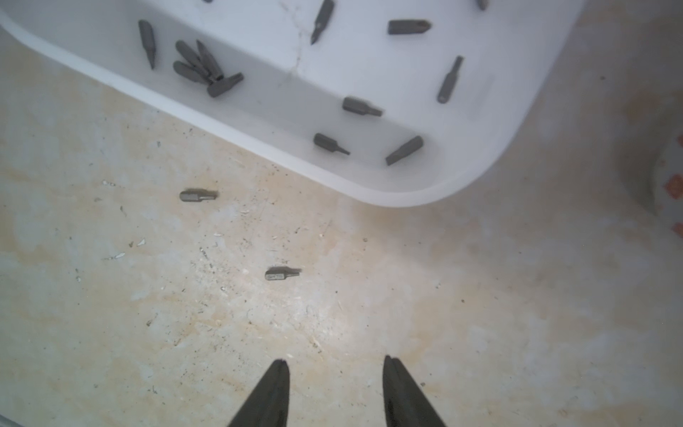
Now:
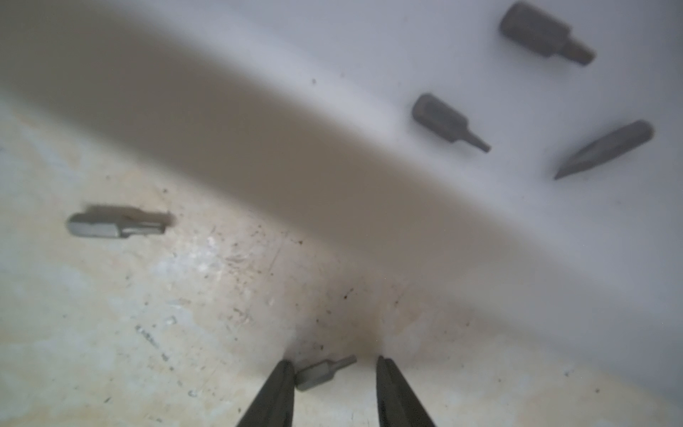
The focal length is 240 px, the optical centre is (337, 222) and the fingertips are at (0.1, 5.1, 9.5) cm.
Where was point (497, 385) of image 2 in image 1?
[391, 293]
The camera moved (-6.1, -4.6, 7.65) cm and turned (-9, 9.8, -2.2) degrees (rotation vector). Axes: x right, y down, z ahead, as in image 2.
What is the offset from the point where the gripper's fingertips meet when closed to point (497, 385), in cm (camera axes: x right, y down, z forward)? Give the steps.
Match in image 1: (391, 293)
Lens distortion: small
Without the rotation = (391, 293) rotated by (9, -9.8, 2.2) degrees = (346, 253)
Disparity in x = 346 - 497 = -151 px
Pixels from centre = 346 - 337 = 9 px
Depth = (focal length * move right - pixels from centre * move ahead) / disparity = (240 * (-6.1) - 9 * 7.65) / (-151) = (-1464 - 68.85) / (-151) = -1532.85 / (-151) = 10.2 cm
Right of the camera ≈ 6.9 cm
Down from the camera ≈ 6.5 cm
Offset = (right, down, depth) - fingertips = (6.9, 6.5, 10.2) - (0.1, 5.1, 9.5) = (6.8, 1.4, 0.7) cm
Would closing now pinch that exact spot? no
